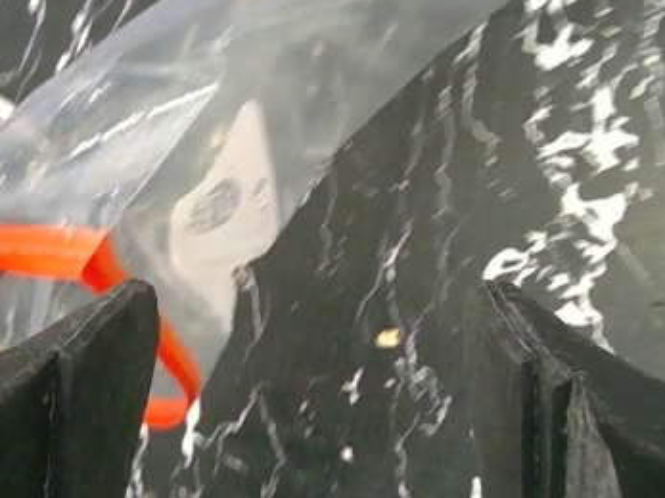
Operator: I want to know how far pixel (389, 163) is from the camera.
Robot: 434 millimeters.
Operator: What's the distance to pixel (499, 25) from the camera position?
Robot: 415 millimeters.
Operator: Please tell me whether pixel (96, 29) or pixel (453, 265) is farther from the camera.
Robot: Pixel (96, 29).
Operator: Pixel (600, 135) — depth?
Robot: 387 millimeters.
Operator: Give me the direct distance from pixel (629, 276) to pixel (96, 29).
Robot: 367 millimeters.
